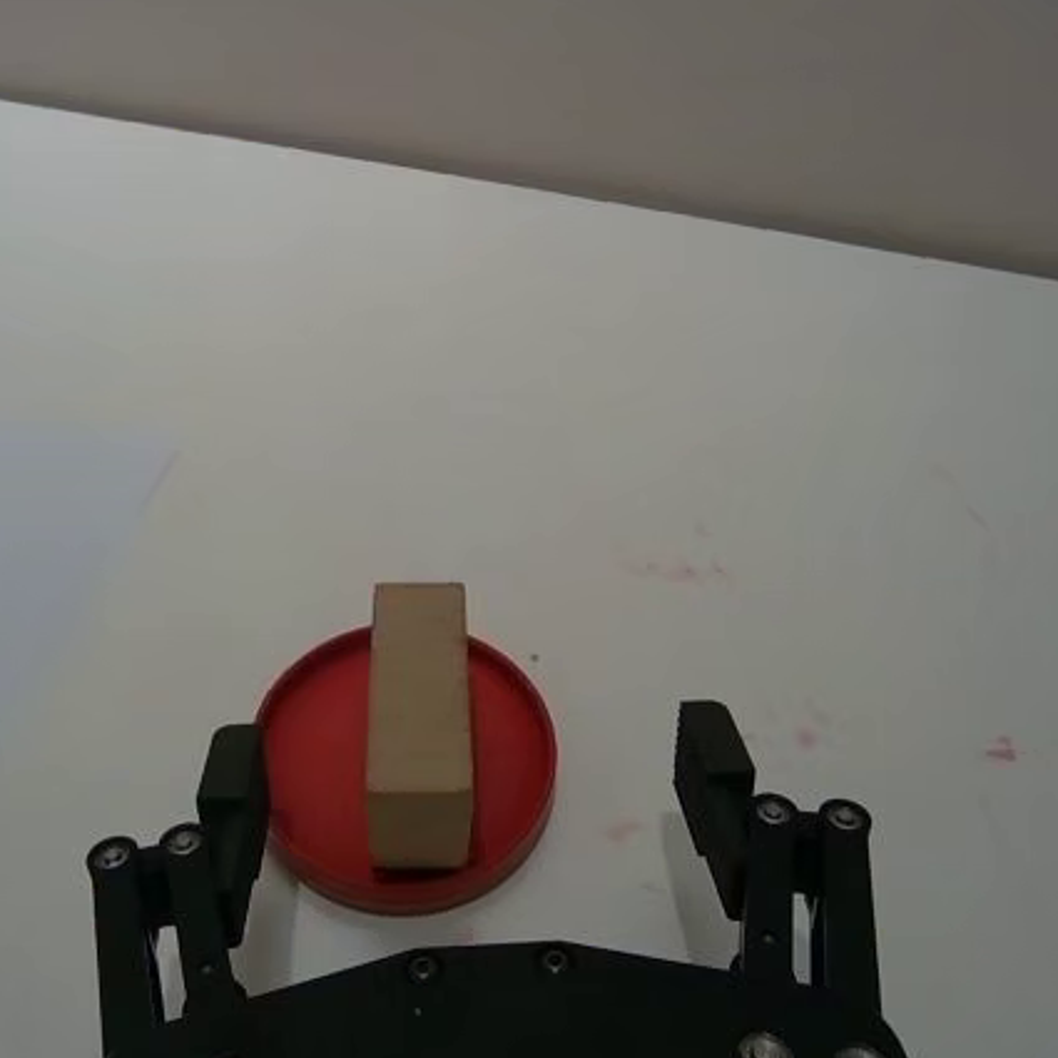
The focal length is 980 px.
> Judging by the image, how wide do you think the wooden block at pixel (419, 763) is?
Somewhere near 1.7 cm.
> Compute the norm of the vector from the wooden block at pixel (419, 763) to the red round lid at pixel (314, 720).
Roughly 4.8 cm in a straight line.
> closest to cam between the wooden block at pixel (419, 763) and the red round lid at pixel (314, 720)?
Should be the wooden block.
